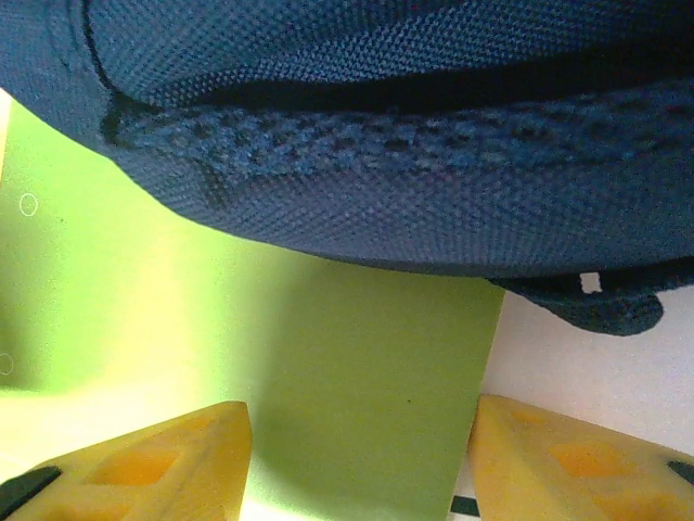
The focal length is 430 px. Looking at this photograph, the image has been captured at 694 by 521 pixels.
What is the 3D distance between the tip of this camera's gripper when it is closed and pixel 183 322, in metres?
0.049

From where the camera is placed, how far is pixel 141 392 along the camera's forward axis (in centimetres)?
11.1

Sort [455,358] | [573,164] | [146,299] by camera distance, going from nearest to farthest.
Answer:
[573,164] → [455,358] → [146,299]

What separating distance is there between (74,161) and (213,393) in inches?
2.85

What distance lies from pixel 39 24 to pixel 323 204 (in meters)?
0.044

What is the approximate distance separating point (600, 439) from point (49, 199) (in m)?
0.140

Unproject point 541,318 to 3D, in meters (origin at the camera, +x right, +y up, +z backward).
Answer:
(0.040, -0.011, -0.087)

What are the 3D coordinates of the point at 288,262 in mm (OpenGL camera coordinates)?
(-13, 1, -97)

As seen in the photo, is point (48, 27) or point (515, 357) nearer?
point (48, 27)

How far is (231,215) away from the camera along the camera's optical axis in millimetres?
58

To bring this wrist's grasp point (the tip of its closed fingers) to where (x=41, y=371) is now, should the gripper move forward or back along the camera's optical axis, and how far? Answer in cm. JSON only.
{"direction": "forward", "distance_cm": 2.8}

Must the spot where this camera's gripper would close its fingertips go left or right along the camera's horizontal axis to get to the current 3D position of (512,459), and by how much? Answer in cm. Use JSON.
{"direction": "right", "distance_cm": 2.4}

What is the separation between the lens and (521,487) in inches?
2.55

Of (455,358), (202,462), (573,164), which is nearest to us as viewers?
(573,164)

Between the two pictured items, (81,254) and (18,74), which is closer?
(18,74)

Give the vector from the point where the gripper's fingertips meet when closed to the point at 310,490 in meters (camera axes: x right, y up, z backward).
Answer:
(-0.010, -0.017, -0.004)

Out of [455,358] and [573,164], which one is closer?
[573,164]

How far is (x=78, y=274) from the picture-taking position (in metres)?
0.115

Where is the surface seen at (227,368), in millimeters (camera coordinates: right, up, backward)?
(-29, -25, -103)

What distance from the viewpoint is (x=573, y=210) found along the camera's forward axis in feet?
0.147

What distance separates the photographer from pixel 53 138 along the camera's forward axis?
0.379ft

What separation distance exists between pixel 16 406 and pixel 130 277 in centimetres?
5.8

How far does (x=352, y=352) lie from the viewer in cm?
9.3

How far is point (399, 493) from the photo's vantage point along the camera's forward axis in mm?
92

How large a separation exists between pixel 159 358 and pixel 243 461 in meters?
0.037

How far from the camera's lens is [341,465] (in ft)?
0.312
